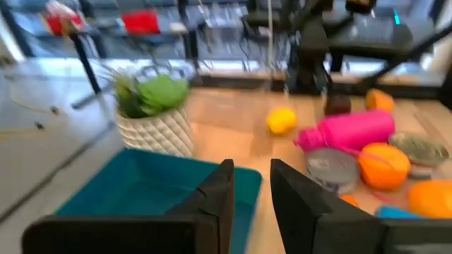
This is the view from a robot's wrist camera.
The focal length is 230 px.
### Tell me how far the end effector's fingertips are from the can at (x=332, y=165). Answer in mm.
327 millimeters

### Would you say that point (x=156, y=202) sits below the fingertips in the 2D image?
Yes

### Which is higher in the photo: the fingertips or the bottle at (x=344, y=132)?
The bottle at (x=344, y=132)

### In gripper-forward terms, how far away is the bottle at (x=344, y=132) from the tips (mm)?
300 millimeters

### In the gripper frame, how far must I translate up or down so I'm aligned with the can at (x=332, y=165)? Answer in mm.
Down: 136 millimeters

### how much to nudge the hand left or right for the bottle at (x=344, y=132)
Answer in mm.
Right: 205 millimeters

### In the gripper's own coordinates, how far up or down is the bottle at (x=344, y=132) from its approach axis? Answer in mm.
Down: 97 millimeters

